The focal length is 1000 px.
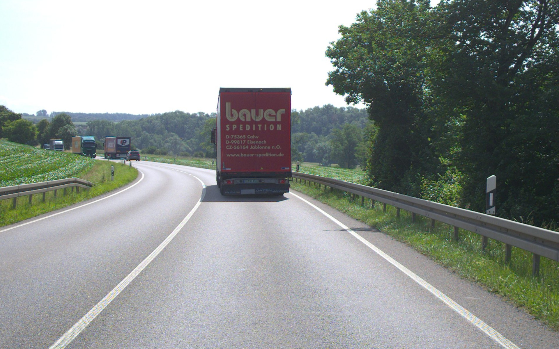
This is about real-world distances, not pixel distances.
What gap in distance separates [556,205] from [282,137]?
45.1 ft

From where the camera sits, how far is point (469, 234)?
1632cm

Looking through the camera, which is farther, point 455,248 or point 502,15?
point 502,15

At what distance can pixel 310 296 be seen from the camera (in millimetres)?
10940

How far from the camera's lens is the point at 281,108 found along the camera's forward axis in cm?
3470

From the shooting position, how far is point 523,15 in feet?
75.8

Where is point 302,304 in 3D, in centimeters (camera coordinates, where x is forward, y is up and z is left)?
(1026, -137, -25)

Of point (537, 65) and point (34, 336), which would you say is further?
point (537, 65)

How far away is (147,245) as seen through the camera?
1695cm

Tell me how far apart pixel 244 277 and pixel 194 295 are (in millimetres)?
1867

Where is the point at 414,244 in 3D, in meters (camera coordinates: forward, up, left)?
(17.52, -1.29, -2.41)

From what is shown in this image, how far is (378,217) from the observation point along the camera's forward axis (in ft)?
75.3

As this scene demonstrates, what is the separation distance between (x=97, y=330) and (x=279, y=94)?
86.6ft

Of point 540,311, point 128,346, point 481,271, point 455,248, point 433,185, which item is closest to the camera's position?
point 128,346

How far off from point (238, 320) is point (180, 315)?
0.68m

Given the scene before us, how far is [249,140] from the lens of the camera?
34.7 m

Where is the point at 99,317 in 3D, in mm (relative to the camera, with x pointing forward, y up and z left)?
(9404, -1375, 1683)

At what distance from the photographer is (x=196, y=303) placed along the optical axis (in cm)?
1034

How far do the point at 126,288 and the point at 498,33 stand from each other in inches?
641

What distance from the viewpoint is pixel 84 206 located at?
29640 millimetres

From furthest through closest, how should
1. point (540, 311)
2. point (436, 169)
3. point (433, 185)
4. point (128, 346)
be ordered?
point (436, 169), point (433, 185), point (540, 311), point (128, 346)

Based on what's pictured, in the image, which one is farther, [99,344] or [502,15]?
[502,15]

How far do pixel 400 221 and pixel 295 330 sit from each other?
492 inches
